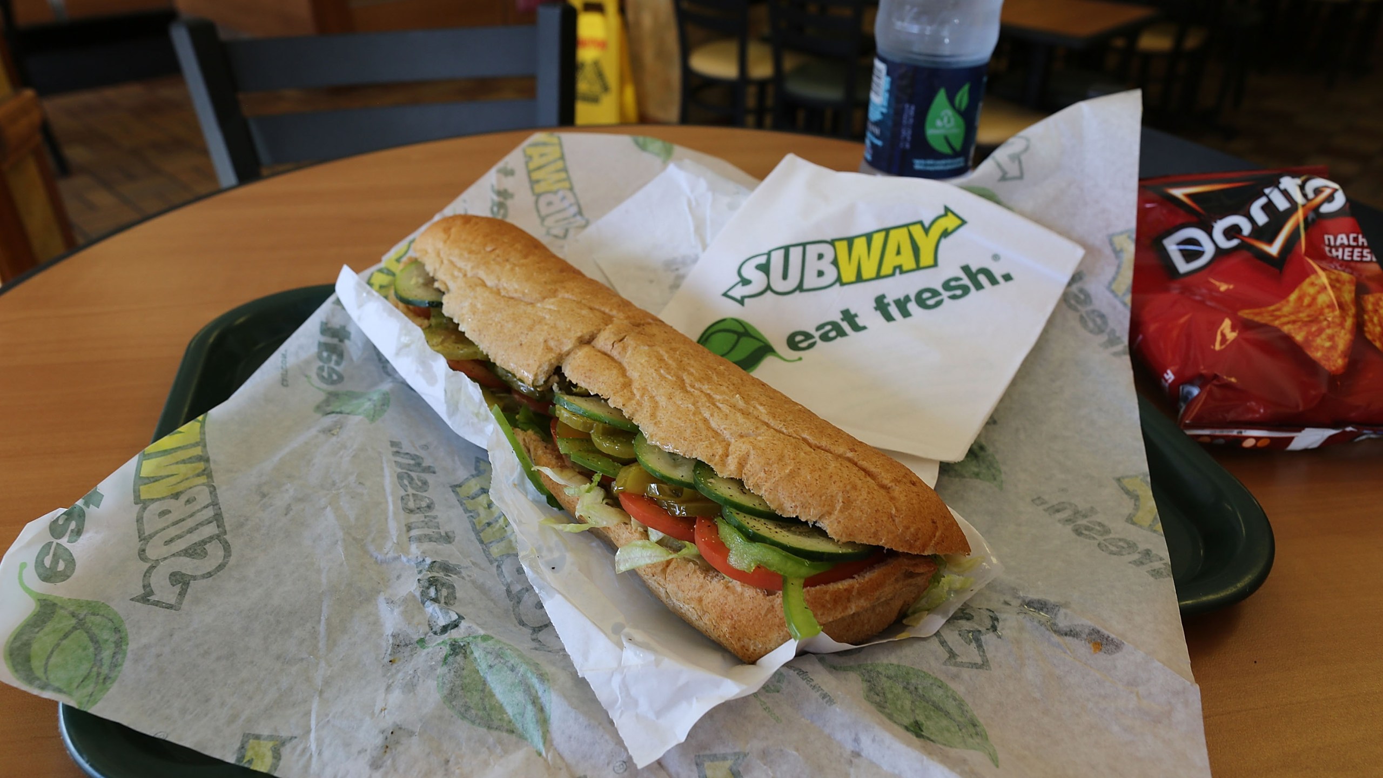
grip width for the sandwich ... 9cm
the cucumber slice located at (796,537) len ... 6cm
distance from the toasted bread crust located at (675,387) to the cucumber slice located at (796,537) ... 8cm
